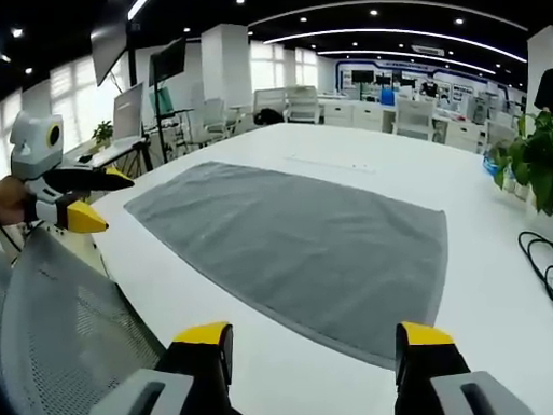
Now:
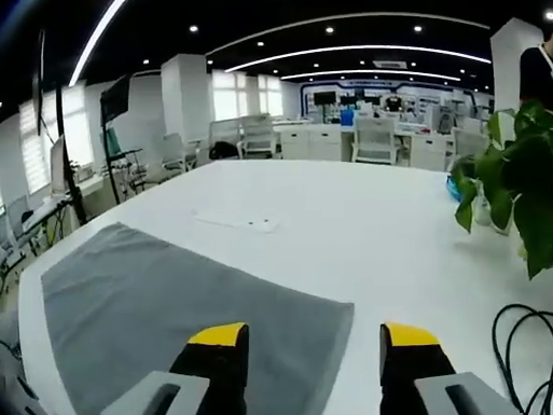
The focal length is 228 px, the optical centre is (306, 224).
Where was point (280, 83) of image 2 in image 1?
[317, 58]
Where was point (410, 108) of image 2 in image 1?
[444, 94]
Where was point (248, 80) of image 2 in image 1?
[286, 53]
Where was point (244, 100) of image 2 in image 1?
[280, 72]
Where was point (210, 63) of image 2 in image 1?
[251, 34]
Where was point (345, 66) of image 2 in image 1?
[383, 47]
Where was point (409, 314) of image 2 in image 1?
[473, 222]
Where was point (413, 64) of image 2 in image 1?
[450, 52]
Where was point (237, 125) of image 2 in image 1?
[283, 95]
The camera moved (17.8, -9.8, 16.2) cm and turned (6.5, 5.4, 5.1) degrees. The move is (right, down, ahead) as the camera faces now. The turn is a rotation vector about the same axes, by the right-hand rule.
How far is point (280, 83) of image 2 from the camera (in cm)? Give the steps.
In image 1: (317, 58)
Lens distortion: too large to triangulate
Depth ≈ 604.5 cm
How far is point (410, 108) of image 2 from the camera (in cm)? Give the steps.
In image 1: (444, 94)
Lens distortion: too large to triangulate
Depth ≈ 527.1 cm
